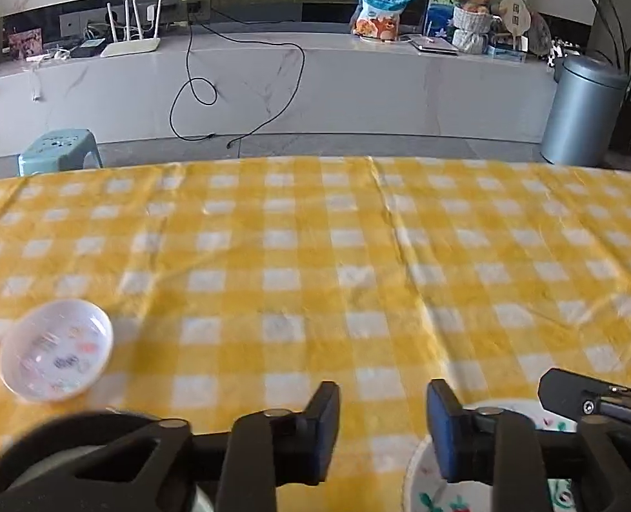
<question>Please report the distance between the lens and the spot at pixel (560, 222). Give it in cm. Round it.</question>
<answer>49 cm</answer>
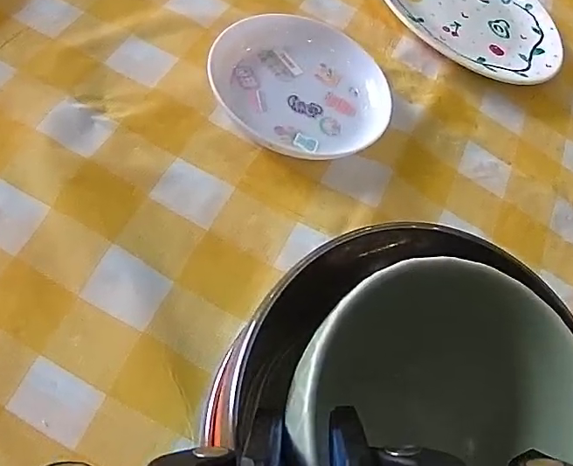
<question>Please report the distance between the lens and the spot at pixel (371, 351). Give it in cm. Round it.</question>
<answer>17 cm</answer>
